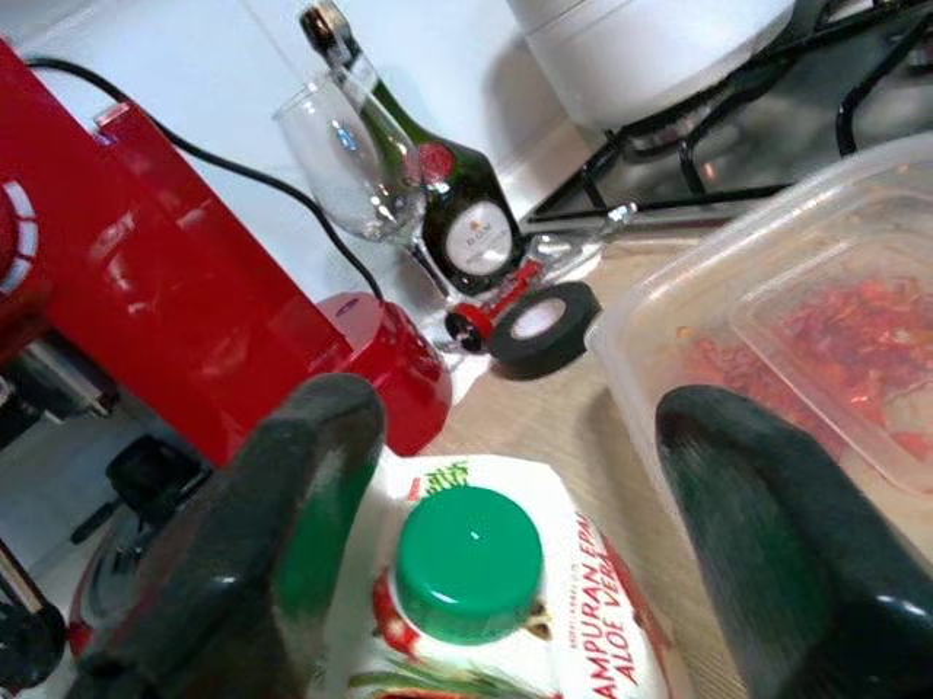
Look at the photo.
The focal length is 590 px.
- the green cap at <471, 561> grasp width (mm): 25
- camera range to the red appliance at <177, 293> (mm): 283
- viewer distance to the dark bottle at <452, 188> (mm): 447
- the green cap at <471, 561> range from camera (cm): 10.0
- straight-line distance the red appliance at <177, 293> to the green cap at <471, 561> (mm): 240
